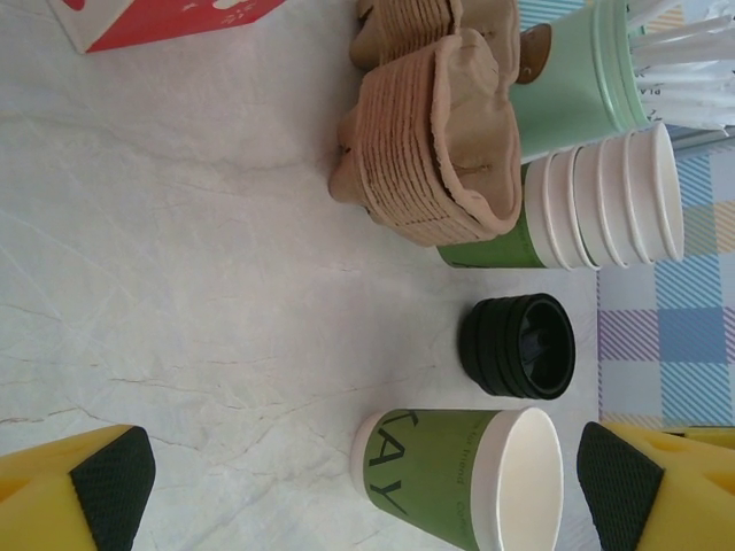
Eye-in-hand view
The distance from pixel column 52, row 180 to the cup at column 459, row 476 is 23cm.
Measured from the camera, the closer of pixel column 346, row 212 and pixel column 154, row 26 is pixel column 154, row 26.
From where the picture was taken, pixel column 420, row 502 is about 25cm away.
From the viewpoint of this photo, pixel column 346, row 426 is 29cm away.
The straight-line distance between pixel column 346, row 212 and pixel column 503, row 132 is 12cm.
The cup at column 459, row 476 sits 23cm from the camera.
Depth comparison of pixel column 503, row 132 and pixel column 153, row 148: the farther is pixel column 503, row 132.
The distance between the lens and pixel column 52, row 180 is 18cm.
